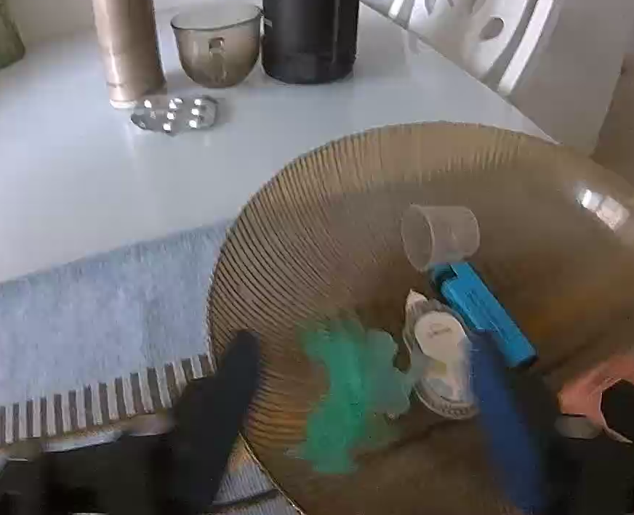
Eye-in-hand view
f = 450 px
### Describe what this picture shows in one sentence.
A gripper reaches over a ribbed amber glass dish holding a blurry green item, a blue rectangular object, a small clear cup and other small things, on a white table with a blue-grey cloth.

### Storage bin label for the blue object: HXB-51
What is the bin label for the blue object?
The bin label for the blue object is HXB-51.

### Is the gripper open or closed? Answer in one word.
Open

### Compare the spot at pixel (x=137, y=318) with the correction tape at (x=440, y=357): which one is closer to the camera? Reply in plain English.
Looks like the correction tape at (x=440, y=357).

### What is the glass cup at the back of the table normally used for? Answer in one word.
Drinking

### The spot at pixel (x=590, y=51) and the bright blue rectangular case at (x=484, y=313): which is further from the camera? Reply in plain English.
The spot at pixel (x=590, y=51) lies farther out.

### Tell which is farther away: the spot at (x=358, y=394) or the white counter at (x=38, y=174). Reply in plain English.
Probably the white counter.

